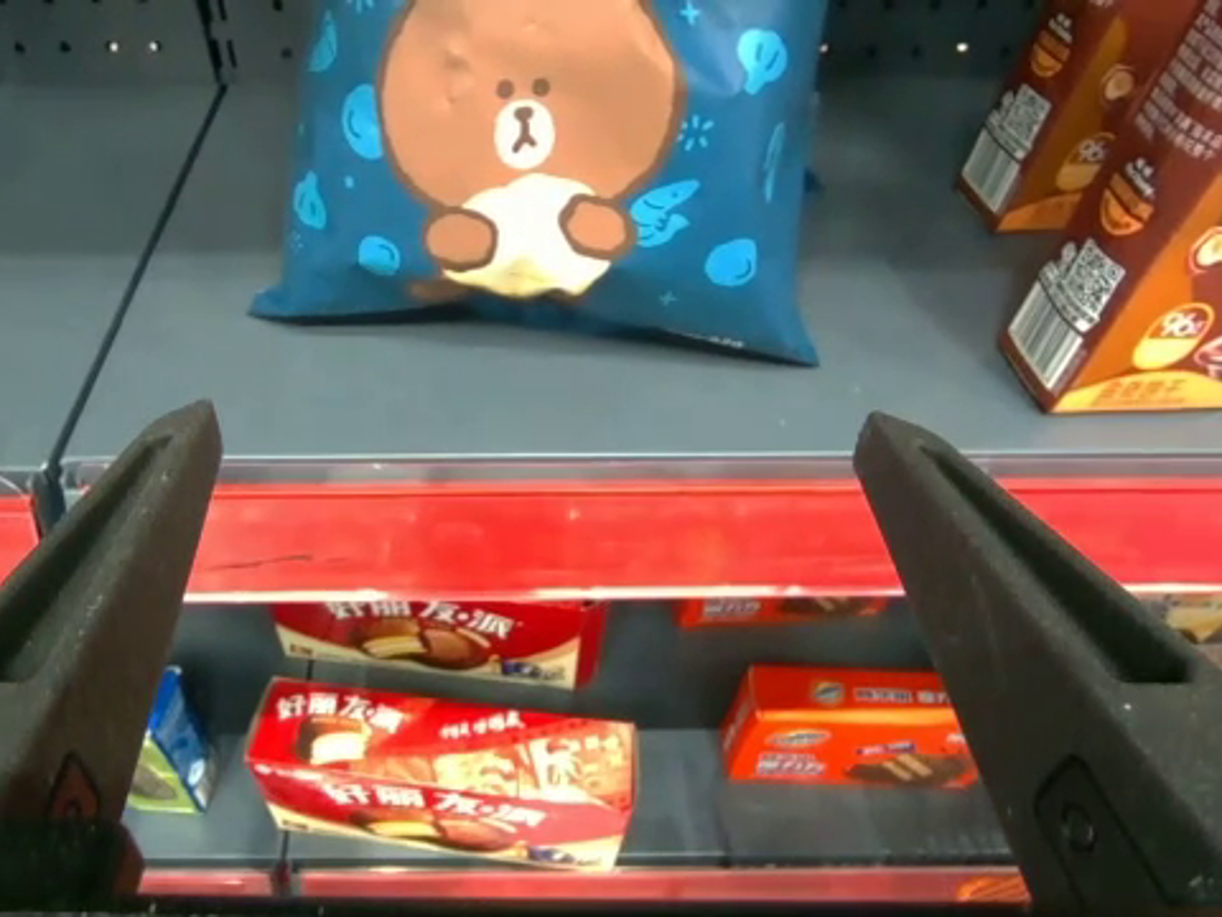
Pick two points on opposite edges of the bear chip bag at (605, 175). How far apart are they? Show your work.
Physical size ≈ 16.8 cm
Endpoints: (295, 166), (804, 181)
Size in pixels = √((804 − 295)² + (181 − 166)²) = 509 px
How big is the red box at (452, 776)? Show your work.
Physical size ≈ 25.3 cm
Endpoints: (247, 750), (633, 800)
Size in pixels = √((633 − 247)² + (800 − 750)²) = 389 px
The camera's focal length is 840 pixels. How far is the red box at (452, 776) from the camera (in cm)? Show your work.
Depth = focal length × physical size ÷ size in pixels = 840 × 25.3 ÷ 389 = 54.6 cm
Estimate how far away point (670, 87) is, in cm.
24.1
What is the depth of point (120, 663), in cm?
8.7
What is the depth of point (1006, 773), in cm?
8.8
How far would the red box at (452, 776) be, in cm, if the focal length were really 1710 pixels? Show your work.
Depth = focal length × physical size ÷ size in pixels = 1710 × 25.3 ÷ 389 = 111.2 cm
